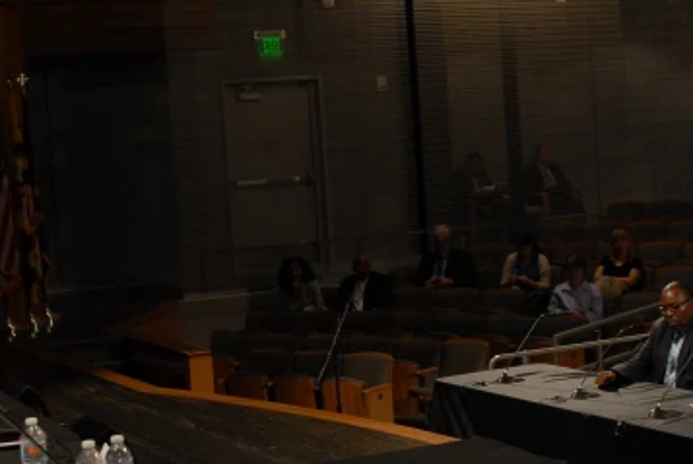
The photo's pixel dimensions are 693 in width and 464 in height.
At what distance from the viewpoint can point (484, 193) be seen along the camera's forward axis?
46.2 feet

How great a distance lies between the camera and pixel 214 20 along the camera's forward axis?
12788 mm

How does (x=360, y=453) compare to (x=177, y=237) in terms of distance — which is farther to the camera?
(x=177, y=237)

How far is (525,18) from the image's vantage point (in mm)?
14509

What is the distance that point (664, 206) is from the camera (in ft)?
44.7

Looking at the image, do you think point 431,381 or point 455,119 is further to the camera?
point 455,119

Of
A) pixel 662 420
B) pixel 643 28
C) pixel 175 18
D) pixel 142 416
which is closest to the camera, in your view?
pixel 662 420

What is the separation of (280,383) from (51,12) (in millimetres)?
4718

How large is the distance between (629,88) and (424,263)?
4669 millimetres

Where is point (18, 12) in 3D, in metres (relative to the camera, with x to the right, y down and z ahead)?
(-2.59, -1.73, 11.33)

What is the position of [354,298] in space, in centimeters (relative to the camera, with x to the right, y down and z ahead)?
(6, 47, 1034)

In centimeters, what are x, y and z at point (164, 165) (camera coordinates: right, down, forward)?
(-163, -59, 1280)

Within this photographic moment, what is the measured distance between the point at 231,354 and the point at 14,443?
5.89m

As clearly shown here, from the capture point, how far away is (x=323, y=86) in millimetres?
13577

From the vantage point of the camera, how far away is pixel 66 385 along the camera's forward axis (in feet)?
27.7

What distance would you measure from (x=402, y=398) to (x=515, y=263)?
101 inches

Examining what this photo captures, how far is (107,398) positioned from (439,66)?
7044 millimetres

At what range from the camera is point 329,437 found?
6.62 metres

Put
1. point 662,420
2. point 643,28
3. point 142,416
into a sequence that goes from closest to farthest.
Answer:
point 662,420
point 142,416
point 643,28

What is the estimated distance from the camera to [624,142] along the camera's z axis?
14.9 metres

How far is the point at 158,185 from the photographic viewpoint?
1280 cm

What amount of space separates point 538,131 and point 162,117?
3.95 meters
